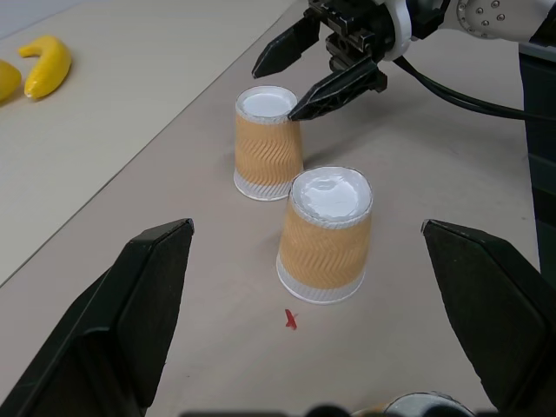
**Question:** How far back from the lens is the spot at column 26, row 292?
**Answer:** approx. 260 mm

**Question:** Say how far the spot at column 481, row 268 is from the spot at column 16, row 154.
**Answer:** approx. 448 mm

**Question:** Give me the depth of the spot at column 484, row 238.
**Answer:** approx. 79 mm

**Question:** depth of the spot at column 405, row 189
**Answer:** approx. 328 mm

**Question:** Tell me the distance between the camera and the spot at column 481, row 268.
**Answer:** approx. 76 mm

